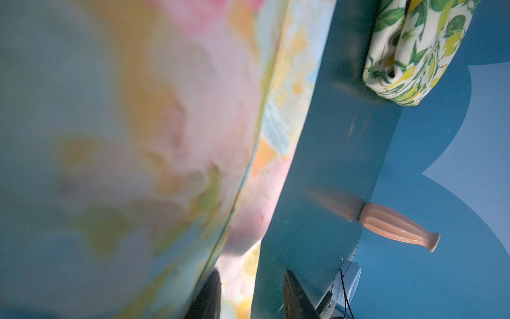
If a pan meant to centre the cloth at column 418, row 34 went the wrong way, which edge of the view would the cloth at column 418, row 34 drift toward, right or left? right
A vertical line starts at the photo's centre and slides sideways. To cross the cloth at column 418, row 34 before reaching a side edge, which way should it slide, right or left? right
Relative to the terracotta vase at column 379, row 218, does the gripper go away from or toward it when sliding slightly right in the camera's view? toward
